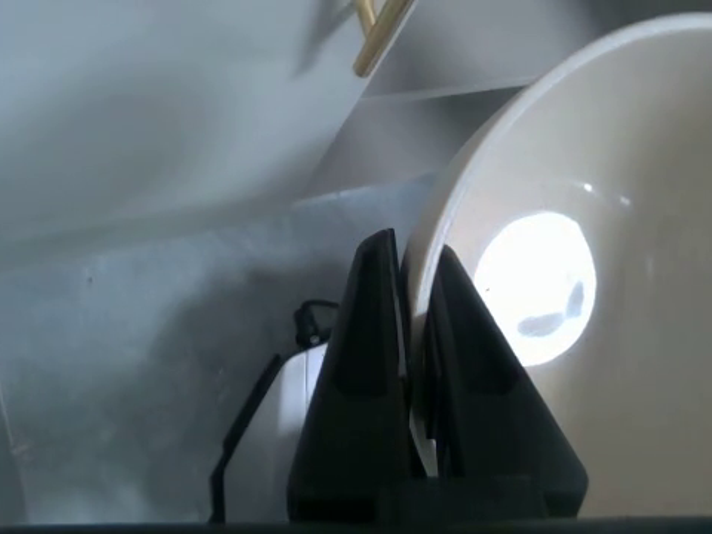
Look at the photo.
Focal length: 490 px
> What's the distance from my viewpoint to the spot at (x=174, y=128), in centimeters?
31.1
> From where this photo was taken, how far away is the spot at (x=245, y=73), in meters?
0.268
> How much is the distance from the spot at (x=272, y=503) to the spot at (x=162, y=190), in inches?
13.5
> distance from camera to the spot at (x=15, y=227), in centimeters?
42.3
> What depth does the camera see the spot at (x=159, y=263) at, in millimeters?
732
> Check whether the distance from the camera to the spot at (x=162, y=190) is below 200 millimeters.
No
